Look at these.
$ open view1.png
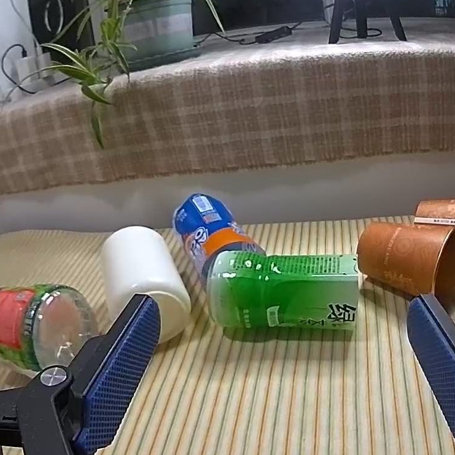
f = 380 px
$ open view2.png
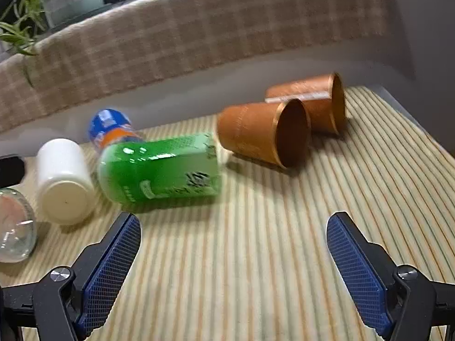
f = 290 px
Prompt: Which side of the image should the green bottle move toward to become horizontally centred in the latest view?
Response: right

